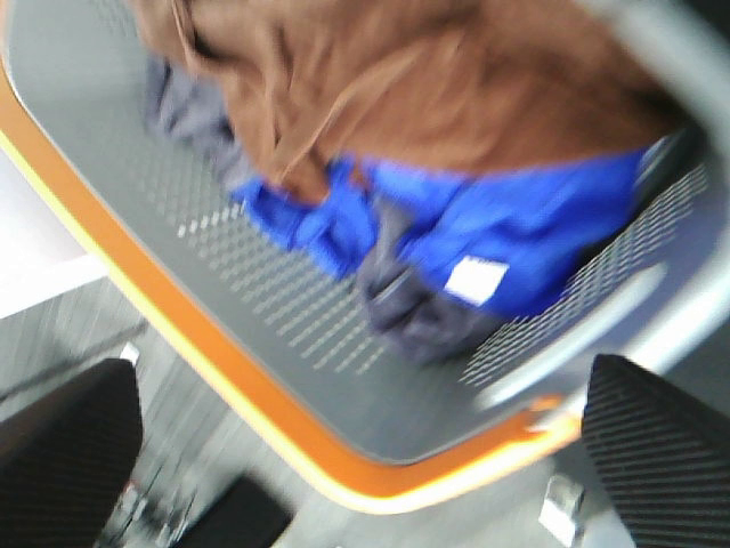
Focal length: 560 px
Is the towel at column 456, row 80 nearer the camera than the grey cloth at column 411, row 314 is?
yes

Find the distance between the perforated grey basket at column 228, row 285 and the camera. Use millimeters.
358

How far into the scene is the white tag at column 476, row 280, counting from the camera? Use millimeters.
348

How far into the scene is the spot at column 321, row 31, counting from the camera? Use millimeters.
341

